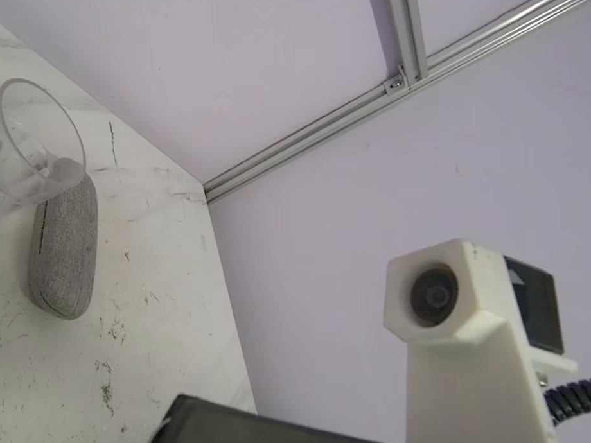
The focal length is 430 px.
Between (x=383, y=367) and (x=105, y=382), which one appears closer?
(x=105, y=382)

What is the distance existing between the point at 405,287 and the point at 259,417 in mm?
90

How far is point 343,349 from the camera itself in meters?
0.727

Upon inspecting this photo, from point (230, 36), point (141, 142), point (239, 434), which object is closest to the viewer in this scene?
point (239, 434)

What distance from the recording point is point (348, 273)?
0.758 meters

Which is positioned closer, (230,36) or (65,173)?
(65,173)

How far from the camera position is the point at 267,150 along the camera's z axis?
84.1 cm

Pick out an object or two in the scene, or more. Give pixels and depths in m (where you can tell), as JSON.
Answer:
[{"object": "grey case", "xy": [66, 253], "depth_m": 0.334}, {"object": "clear glass", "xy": [15, 153]}]

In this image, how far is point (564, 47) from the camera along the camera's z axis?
2.508 ft

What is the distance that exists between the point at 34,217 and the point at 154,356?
200 mm

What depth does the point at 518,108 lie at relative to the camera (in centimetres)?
75.9

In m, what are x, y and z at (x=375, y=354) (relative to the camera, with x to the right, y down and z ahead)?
(0.112, 0.192, 0.715)

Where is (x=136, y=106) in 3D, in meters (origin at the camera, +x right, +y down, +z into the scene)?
(-0.236, -0.163, 0.625)

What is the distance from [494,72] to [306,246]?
1.175 feet

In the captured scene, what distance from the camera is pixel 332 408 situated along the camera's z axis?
2.320ft

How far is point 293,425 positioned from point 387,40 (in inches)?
27.20

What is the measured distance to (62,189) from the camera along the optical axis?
29.3 cm

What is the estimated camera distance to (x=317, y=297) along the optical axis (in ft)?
2.494
